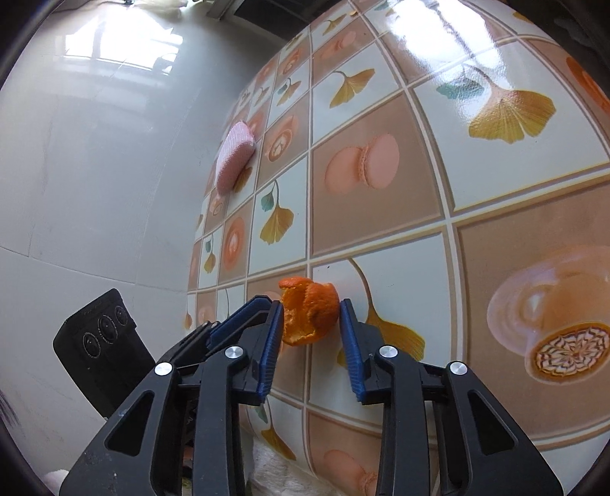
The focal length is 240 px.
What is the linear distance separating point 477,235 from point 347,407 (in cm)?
10.7

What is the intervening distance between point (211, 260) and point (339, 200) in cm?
26.5

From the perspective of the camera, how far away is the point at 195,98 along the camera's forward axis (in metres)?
0.50

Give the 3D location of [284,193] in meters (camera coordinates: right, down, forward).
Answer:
(-0.024, -0.052, 0.203)

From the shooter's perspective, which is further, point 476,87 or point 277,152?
point 277,152

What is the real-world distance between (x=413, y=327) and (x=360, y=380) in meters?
0.04

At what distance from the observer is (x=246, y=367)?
0.07m

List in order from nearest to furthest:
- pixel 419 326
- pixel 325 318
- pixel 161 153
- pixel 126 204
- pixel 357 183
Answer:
pixel 419 326 → pixel 325 318 → pixel 357 183 → pixel 126 204 → pixel 161 153

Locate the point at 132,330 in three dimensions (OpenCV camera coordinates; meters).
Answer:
(-0.150, 0.066, 0.146)

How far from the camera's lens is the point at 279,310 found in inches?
4.32

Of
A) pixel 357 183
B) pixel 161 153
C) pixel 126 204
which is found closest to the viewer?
pixel 357 183

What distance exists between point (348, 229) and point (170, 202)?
470 millimetres

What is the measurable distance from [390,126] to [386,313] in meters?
0.11

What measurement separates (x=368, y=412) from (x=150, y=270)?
47.7cm

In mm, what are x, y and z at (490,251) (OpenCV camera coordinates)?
(69, 0, 72)

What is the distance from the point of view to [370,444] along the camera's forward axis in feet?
0.29

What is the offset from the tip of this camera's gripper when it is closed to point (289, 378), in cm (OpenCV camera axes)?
(-1.7, 5.2, 1.9)

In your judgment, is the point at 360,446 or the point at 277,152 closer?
the point at 360,446

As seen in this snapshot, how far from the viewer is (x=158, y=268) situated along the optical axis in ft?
1.36

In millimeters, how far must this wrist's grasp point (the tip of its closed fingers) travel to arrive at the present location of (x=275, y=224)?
102

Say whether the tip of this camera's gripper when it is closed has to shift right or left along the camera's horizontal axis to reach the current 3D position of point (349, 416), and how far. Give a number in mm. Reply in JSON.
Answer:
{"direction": "right", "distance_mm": 19}

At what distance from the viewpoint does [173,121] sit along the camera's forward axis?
1.510ft

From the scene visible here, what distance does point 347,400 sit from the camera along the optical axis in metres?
0.11

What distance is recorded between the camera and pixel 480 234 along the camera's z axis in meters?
0.08

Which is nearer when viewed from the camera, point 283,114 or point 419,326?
point 419,326

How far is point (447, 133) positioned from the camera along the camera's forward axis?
9.3 cm

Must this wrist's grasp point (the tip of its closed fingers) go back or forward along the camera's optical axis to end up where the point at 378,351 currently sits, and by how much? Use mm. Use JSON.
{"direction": "back", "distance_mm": 53}
